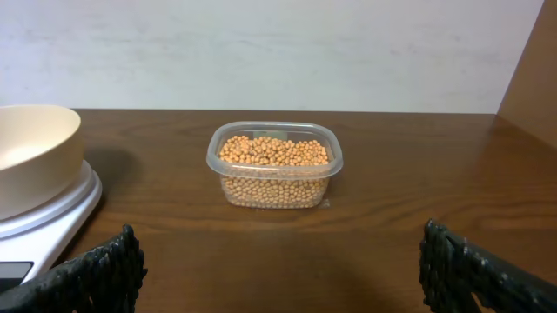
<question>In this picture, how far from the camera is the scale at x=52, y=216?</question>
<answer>0.285 m</answer>
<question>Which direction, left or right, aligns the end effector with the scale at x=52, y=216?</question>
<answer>Left</answer>
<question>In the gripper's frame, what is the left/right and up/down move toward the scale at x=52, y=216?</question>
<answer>Left: 0.228 m, down: 0.104 m</answer>
